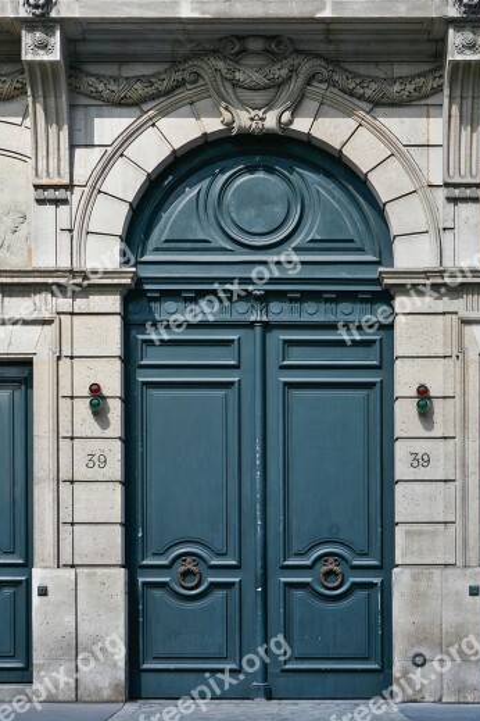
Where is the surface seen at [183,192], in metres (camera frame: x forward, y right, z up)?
(15.75, -0.56, 1.66)

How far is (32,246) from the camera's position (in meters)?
15.4

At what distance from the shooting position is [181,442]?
15.6 meters

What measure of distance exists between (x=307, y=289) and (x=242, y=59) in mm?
2328

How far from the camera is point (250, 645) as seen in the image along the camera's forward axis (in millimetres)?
15520

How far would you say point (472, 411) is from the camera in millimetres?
15293

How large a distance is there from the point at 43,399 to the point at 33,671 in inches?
102

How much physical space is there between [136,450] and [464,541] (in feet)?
10.8

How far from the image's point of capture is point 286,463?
15565mm

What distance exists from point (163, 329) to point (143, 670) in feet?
10.9

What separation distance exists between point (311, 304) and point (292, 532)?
2.24m

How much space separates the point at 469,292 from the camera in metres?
15.4

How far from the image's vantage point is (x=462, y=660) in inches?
597

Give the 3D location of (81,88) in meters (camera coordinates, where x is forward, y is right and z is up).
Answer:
(15.44, -1.54, 2.64)

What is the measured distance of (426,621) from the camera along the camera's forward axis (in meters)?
15.2

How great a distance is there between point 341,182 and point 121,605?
183 inches

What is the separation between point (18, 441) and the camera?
15515 mm

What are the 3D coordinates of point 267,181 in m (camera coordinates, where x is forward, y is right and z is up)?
(15.73, 0.27, 1.77)
